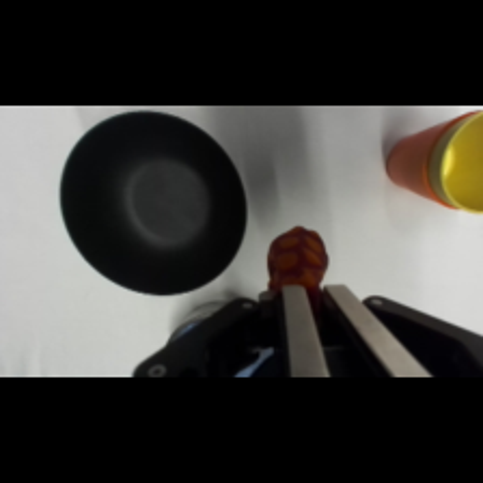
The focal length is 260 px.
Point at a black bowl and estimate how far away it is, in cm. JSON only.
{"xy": [152, 201], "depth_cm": 30.5}
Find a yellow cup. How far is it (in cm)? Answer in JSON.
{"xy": [456, 160], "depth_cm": 26.3}
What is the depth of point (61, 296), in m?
0.340
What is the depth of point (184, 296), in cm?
33.9
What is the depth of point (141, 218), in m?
0.310
